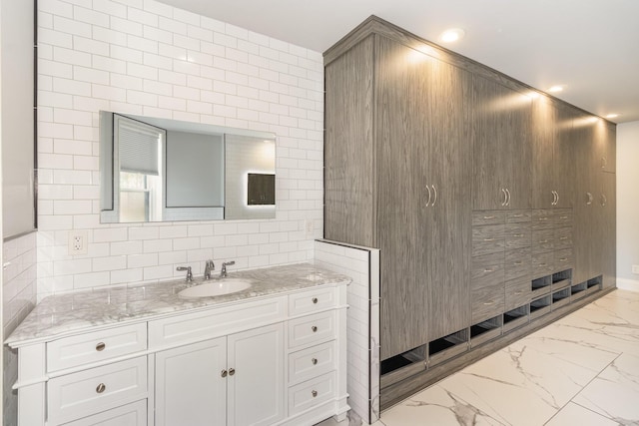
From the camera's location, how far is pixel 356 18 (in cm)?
206

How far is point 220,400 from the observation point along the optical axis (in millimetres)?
1593

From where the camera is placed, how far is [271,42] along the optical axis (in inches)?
92.0

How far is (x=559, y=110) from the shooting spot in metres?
3.67

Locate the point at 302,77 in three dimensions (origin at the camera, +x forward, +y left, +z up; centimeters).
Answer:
(248, 14, 108)

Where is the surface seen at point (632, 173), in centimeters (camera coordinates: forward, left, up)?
(472, -475, 61)

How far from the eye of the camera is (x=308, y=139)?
2521 mm

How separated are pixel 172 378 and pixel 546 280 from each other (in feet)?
12.9

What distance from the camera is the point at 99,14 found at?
5.77ft

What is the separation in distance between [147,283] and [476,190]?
2.61 meters

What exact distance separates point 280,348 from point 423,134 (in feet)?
5.84

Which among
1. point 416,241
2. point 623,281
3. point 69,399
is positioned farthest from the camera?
point 623,281

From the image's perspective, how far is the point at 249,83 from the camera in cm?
225

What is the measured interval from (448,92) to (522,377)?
92.5 inches

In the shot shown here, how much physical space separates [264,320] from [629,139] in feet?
20.1

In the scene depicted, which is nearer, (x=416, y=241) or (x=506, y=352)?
(x=416, y=241)

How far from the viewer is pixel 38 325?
126cm

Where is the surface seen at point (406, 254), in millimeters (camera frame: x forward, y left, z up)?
(2240, -629, -302)

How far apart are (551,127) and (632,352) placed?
7.79 ft

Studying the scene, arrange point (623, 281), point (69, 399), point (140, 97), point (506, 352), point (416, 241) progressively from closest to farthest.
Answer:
1. point (69, 399)
2. point (140, 97)
3. point (416, 241)
4. point (506, 352)
5. point (623, 281)

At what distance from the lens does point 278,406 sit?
1778 mm

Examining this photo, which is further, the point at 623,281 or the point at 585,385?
the point at 623,281

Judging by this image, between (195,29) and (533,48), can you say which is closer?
(195,29)
